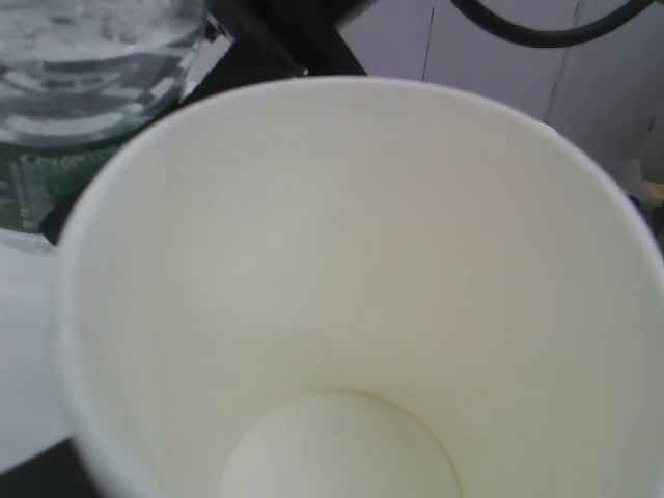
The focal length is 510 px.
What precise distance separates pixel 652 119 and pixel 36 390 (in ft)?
5.724

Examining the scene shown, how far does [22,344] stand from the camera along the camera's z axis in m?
0.278

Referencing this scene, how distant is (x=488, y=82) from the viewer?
60.28 inches

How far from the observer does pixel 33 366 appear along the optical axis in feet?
0.874

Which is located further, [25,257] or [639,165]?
[639,165]

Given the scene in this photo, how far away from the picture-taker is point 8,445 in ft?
0.740

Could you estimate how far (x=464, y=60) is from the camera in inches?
59.50

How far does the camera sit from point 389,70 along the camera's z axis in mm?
1586

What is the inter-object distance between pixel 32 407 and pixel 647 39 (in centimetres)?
163.4

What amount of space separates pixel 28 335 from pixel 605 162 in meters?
1.733

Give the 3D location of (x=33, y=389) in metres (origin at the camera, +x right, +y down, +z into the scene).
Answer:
(-0.147, 0.078, 0.254)

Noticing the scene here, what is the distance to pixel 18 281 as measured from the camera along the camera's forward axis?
0.322 metres

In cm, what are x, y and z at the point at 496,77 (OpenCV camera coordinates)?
(48.4, -45.7, 151.4)

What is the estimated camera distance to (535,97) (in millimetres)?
1524

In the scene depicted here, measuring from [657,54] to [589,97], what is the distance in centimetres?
19.2
